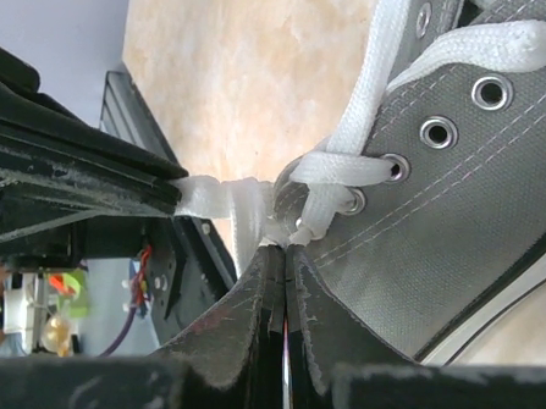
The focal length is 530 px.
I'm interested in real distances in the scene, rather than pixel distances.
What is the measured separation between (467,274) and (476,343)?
51mm

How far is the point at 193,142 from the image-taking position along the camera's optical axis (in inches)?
16.96

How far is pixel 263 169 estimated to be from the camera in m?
0.321

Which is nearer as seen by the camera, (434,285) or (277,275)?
(277,275)

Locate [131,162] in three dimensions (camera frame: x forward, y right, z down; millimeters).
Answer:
(131, -34, -10)

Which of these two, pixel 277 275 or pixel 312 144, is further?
pixel 312 144

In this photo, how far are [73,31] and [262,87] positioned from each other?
1.514ft

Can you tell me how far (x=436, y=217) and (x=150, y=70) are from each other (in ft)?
1.526

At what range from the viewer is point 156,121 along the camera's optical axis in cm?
52.9

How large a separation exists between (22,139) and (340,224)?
86 mm

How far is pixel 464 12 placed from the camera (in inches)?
4.94

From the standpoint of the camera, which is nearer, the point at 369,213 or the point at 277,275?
the point at 277,275

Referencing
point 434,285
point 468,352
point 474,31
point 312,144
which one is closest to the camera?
point 474,31

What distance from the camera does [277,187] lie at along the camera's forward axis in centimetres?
15.6

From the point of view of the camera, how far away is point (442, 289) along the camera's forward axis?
14.5cm

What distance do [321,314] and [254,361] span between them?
0.022 meters

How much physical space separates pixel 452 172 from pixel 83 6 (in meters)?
0.654

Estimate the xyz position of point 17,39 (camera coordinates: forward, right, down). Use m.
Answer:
(0.661, -0.317, -0.205)

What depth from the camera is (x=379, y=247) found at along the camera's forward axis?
153 millimetres

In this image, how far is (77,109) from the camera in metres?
0.741

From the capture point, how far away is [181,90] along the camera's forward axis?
46.1 cm

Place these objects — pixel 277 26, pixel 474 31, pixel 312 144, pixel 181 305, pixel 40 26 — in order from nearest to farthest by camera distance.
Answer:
pixel 474 31 → pixel 312 144 → pixel 277 26 → pixel 181 305 → pixel 40 26

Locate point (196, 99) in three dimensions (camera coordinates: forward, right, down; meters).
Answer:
(0.427, -0.061, -0.085)
